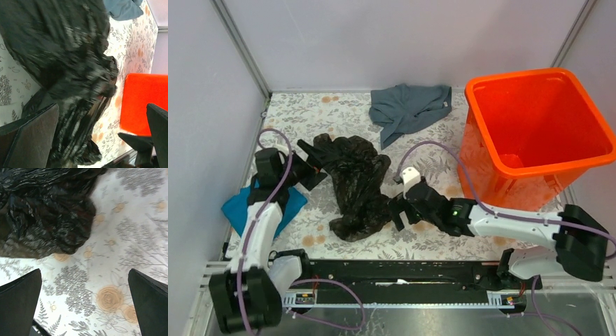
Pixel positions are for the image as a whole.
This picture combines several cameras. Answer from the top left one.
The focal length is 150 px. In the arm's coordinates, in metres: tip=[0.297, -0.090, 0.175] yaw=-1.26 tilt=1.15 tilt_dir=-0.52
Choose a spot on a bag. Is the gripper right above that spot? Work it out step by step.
Bag: pixel (68, 70)
Spot straight below the gripper: (14, 85)
Gap right in the image ≈ 0.031 m
Gap up in the image ≈ 0.027 m
Image right, in the arm's axes = (cos(yaw), sin(yaw)) = (cos(-1.26), sin(-1.26)) = (0.306, -0.952)
Image up, in the arm's axes = (-sin(yaw), cos(yaw)) = (0.952, 0.306)
Move = gap right × image right + gap up × image up = 0.031 × (0.306, -0.952) + 0.027 × (0.952, 0.306) = (0.035, -0.021) m
New position = tip + move = (0.297, -0.090) + (0.035, -0.021) = (0.332, -0.111) m
Distance to move = √(0.035² + (-0.021)²) = 0.041 m
Lined up (within 0.02 m)? 0.041 ≥ 0.02, so no
